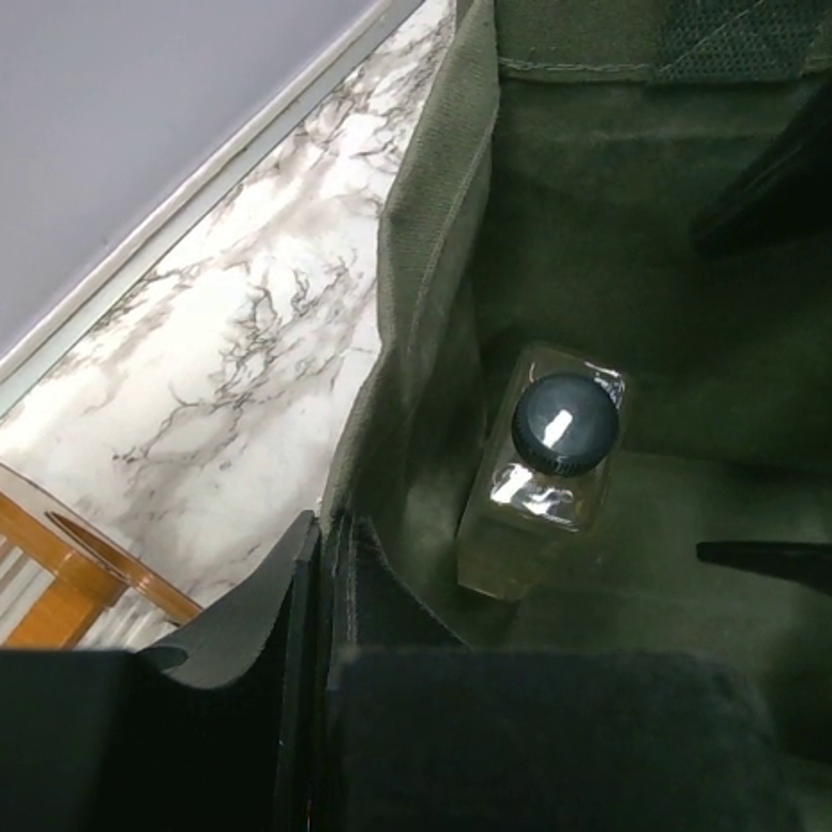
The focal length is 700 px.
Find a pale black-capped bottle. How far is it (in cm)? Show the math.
Location: (550, 448)
Edge pixels: (483, 459), (602, 498)
Size in the image = sqrt((602 - 483)^2 + (498 - 459)^2) = 125 px
Real size ≈ 4.4 cm
Depth = focal length * real size / size in the image = 700 * 4.4 / 125 = 24.6 cm
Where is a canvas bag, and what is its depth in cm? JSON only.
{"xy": [582, 126], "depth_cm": 20.4}
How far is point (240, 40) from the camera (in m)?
0.48
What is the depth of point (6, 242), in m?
0.43
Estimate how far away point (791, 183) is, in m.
0.16
